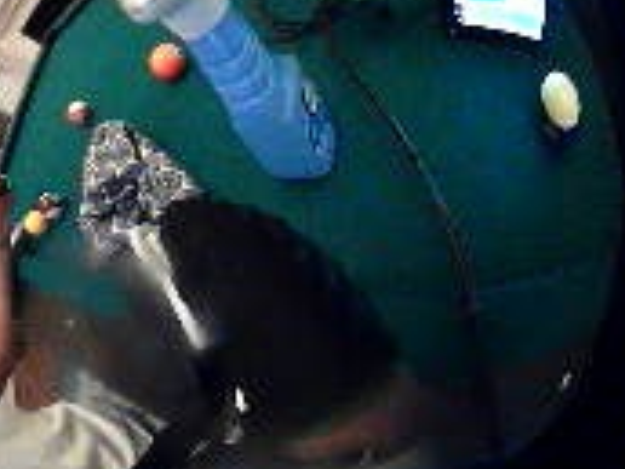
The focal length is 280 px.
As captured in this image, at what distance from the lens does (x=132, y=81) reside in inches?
16.70

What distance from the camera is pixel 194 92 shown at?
366mm

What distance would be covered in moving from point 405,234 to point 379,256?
29 millimetres

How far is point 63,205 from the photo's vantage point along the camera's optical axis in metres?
0.426

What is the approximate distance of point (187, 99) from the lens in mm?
368

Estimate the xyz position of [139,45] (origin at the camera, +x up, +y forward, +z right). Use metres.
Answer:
(0.414, 0.440, -0.325)

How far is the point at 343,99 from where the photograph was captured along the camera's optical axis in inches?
11.90

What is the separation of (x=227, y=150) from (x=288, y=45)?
162mm

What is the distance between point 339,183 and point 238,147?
13.2cm

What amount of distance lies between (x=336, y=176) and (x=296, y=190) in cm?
4.3

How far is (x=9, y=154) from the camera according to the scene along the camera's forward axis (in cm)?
62.1

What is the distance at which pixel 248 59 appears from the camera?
0.153m

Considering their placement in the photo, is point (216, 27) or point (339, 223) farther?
point (339, 223)

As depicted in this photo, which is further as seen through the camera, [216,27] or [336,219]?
[336,219]

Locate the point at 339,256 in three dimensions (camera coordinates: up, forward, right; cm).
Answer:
(-2.0, 28.5, 2.6)

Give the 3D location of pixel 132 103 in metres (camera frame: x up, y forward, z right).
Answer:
(0.248, 0.412, -0.312)

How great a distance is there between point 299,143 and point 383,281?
0.458 feet

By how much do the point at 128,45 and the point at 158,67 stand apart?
0.271m

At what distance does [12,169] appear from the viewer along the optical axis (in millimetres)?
599

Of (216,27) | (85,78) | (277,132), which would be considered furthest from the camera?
(85,78)

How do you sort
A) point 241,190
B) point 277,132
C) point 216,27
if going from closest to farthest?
point 216,27, point 277,132, point 241,190

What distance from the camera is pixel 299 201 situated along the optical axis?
0.302 meters
